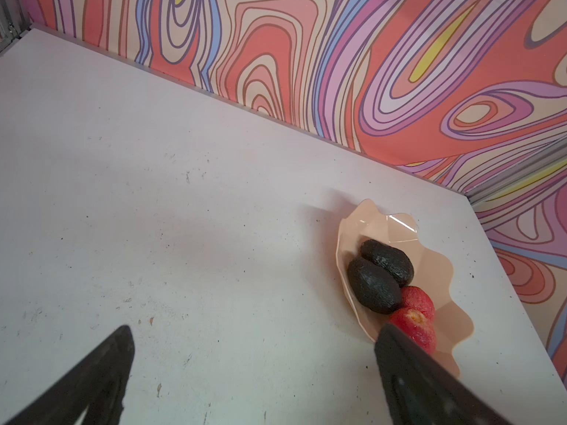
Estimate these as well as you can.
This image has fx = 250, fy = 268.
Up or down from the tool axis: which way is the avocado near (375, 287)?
down
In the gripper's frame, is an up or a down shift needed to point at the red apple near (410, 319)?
down
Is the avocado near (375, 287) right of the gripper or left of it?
right
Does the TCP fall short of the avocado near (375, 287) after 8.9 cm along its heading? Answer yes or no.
yes
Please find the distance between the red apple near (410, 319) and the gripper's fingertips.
33.6 cm
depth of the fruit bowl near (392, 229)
46.0 cm
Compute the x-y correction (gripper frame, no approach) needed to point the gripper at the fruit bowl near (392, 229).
right 26.4 cm, down 16.3 cm
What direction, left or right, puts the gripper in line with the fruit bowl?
right
